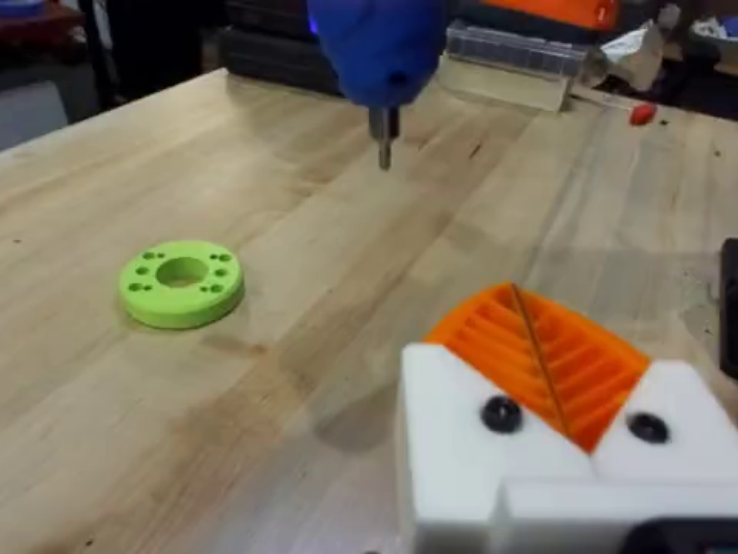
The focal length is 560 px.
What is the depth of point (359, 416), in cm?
35.5
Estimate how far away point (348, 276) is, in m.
0.469
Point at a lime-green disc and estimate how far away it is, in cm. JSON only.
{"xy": [182, 282], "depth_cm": 44.1}
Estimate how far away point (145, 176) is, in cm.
57.5
